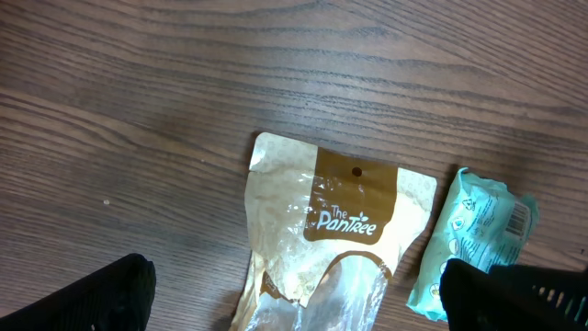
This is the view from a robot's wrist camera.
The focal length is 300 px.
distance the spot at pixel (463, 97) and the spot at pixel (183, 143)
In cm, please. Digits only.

21.9

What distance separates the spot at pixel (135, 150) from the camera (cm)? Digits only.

21.1

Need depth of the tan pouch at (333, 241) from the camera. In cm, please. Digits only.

21.2

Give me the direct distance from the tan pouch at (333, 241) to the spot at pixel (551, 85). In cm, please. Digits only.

22.3

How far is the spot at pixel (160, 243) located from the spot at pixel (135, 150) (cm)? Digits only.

7.3

